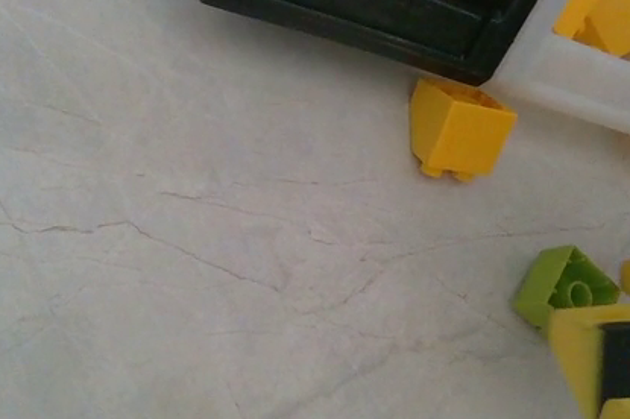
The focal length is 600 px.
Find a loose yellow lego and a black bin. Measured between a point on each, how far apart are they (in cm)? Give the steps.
Loose yellow lego: at (460, 126), depth ≈ 23.7 cm
Black bin: at (345, 2), depth ≈ 21.5 cm
Gap across the image ≈ 6.4 cm
Depth gap = 23.7 − 21.5 = 2.2 cm
Distance = √(gap across the image² + depth gap²) = √(6.4² + 2.2²) = 6.8 cm
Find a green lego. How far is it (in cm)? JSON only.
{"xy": [563, 284], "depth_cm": 25.0}
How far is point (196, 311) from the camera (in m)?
0.21
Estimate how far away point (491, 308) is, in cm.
25.5
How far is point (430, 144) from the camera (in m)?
0.24
